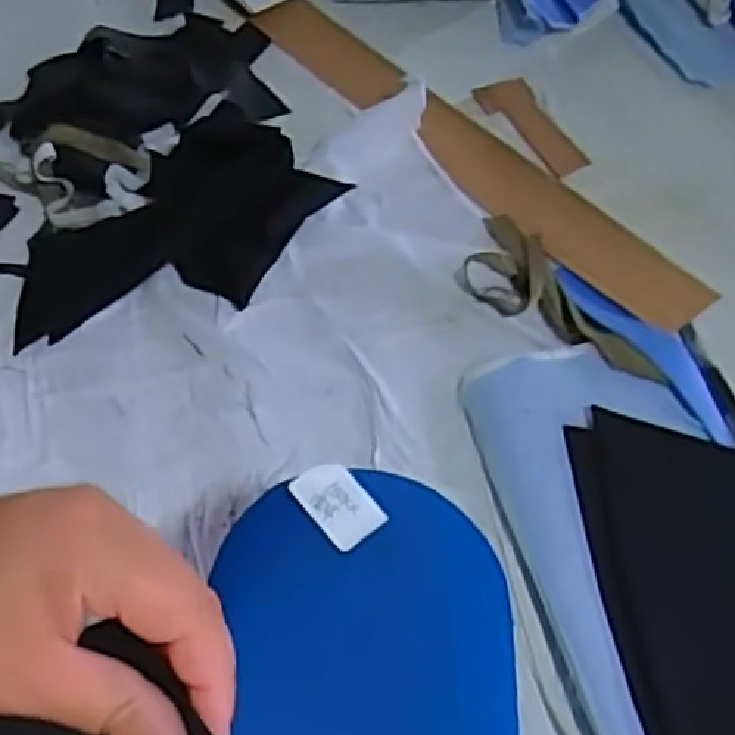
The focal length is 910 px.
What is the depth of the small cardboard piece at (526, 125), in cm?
65.4
